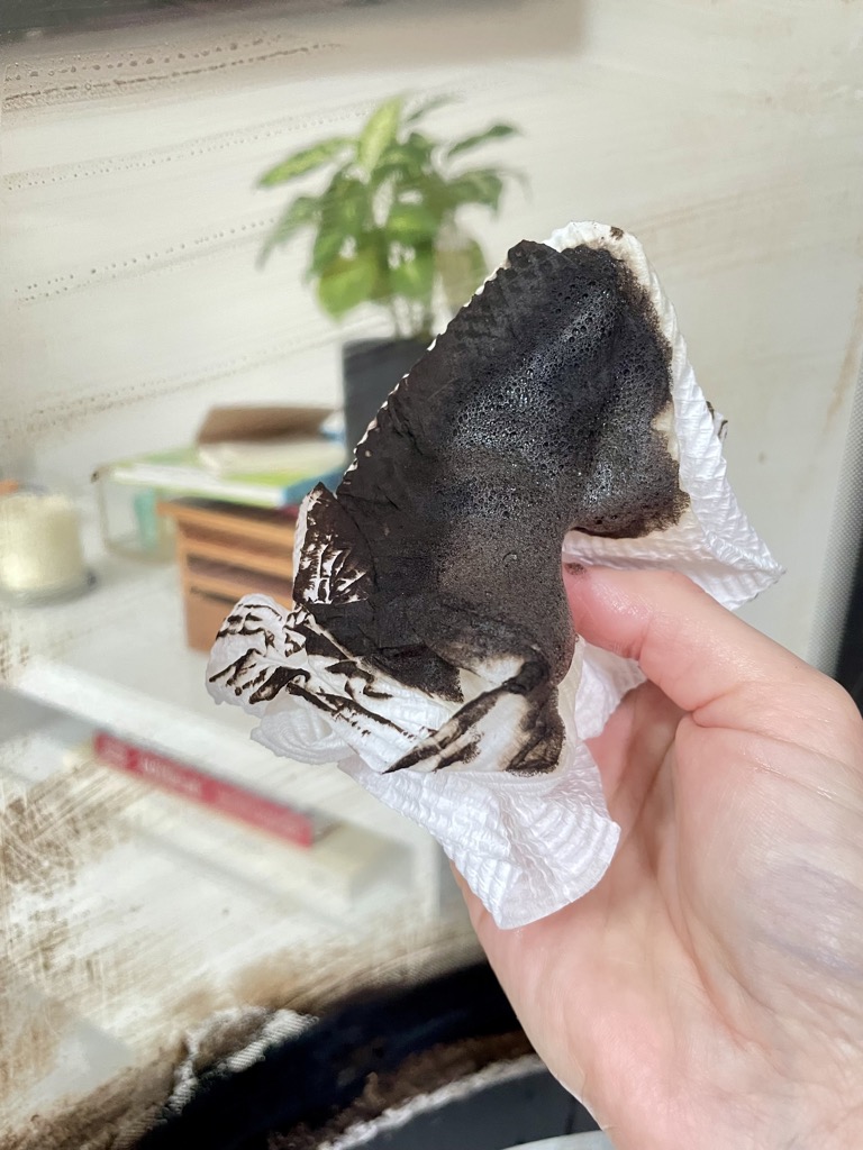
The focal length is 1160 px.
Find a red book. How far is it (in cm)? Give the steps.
Position in the image: (208, 788)
Edges: (93, 744), (317, 834)
Apparent size = √((317 - 93)² + (834 - 744)²) = 241 px
True size ≈ 22.5 cm
Distance = focal length · true size / apparent size = 1160 · 22.5 / 241 = 108.3 cm
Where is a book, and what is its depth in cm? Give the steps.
Position in the image: (232, 484)
Edges: (100, 473), (339, 477)
Apparent size = √((339 - 100)² + (477 - 473)²) = 239 px
True size ≈ 21.3 cm
Distance = focal length · true size / apparent size = 1160 · 21.3 / 239 = 103.4 cm
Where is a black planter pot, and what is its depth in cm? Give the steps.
Position in the image: (372, 379)
Edges: (348, 458), (392, 339)
Apparent size = √((392 - 348)² + (458 - 339)²) = 127 px
True size ≈ 11.6 cm
Distance = focal length · true size / apparent size = 1160 · 11.6 / 127 = 106.0 cm
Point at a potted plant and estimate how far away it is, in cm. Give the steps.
Position in the image: (390, 237)
Edges: (348, 447), (408, 102)
Apparent size = √((408 - 348)² + (447 - 102)²) = 350 px
True size ≈ 31.2 cm
Distance = focal length · true size / apparent size = 1160 · 31.2 / 350 = 103.4 cm
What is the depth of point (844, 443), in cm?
134.6
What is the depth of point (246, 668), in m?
0.84
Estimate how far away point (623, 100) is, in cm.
112.8
